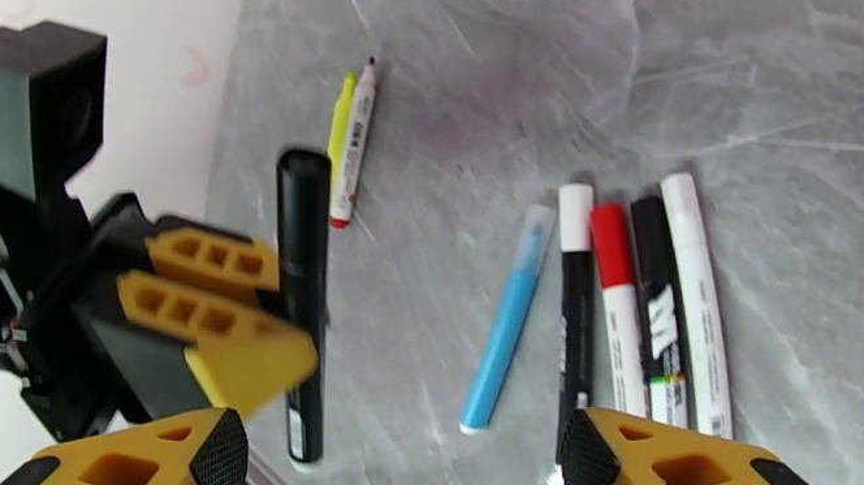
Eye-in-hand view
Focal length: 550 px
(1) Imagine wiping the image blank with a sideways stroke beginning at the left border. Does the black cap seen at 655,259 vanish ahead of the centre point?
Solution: no
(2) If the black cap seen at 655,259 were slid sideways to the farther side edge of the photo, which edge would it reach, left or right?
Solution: left
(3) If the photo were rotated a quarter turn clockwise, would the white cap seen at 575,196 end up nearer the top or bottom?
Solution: bottom
